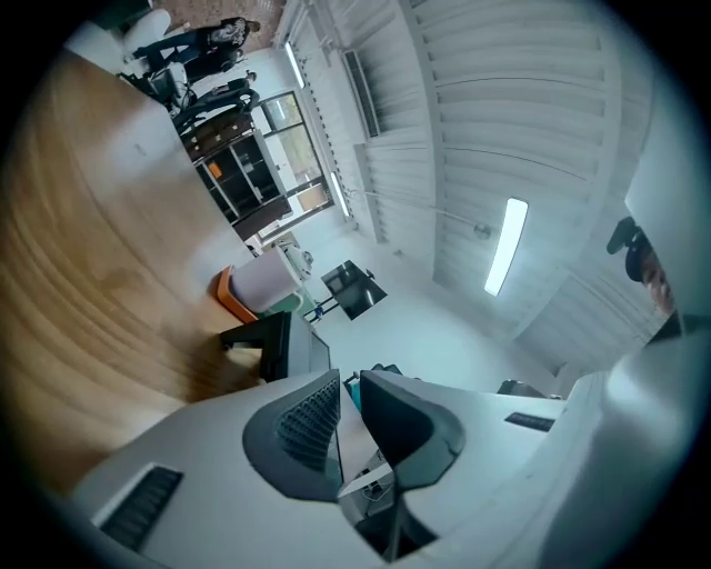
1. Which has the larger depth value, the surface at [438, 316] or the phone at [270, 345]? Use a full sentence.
Comparing the surface at [438, 316] with the phone at [270, 345], the object at greater depth is the surface at [438, 316].
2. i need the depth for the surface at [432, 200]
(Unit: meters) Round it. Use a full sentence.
The camera is separated from the surface at [432, 200] by 2.03 meters.
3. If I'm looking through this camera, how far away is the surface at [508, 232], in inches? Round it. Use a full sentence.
Relative to the camera, the surface at [508, 232] sits at a depth of 47 inches.
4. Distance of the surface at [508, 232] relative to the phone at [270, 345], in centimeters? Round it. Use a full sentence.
The real-world distance between the phone at [270, 345] and the surface at [508, 232] is approximately 189 centimeters.
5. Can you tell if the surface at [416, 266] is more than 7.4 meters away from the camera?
No
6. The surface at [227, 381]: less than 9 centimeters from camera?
No
